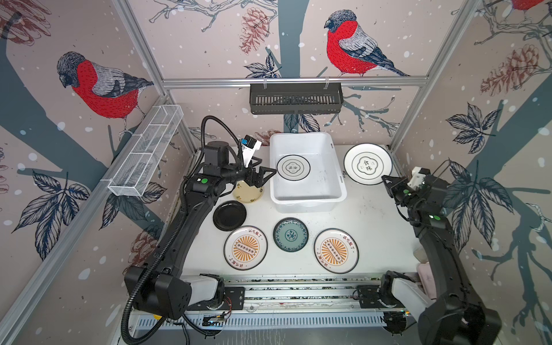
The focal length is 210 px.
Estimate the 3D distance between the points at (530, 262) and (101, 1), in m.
1.480
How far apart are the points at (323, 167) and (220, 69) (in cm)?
69.0
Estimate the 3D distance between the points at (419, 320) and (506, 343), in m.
0.526
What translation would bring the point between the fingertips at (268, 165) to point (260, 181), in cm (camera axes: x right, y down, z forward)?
-2.0, 4.8, -8.5
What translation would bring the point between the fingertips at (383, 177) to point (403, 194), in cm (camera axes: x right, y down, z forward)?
0.9, 5.0, -11.7
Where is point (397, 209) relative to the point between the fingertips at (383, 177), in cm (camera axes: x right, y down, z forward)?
-0.4, 9.9, -10.7
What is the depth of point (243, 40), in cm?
84.4
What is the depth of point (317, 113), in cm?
112.2
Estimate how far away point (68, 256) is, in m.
0.515
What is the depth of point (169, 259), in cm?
40.8
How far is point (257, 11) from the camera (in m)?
0.773
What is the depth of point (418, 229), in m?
0.568
